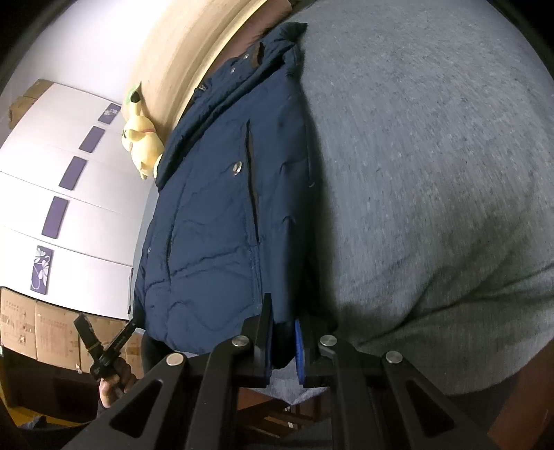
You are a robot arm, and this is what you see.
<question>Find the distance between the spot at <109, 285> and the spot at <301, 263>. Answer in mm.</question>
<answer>1498mm</answer>
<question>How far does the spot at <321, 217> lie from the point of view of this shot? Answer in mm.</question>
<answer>135mm</answer>
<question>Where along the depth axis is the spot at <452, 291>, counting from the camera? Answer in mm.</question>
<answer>75mm</answer>
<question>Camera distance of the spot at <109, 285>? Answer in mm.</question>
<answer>1049mm</answer>
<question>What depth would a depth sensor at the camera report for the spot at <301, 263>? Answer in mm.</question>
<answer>115mm</answer>
